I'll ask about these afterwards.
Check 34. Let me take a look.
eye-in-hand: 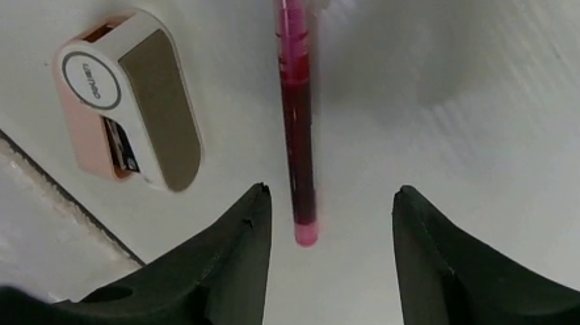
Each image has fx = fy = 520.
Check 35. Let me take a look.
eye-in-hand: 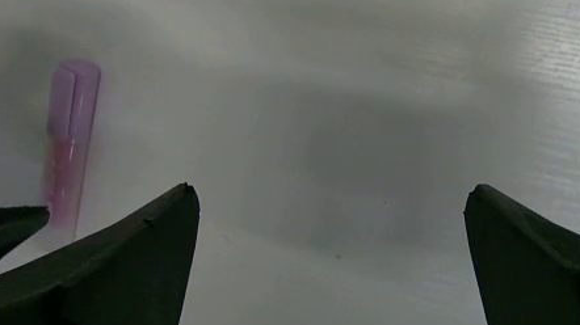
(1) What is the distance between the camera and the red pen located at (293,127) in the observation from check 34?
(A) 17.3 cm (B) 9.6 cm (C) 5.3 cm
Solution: A
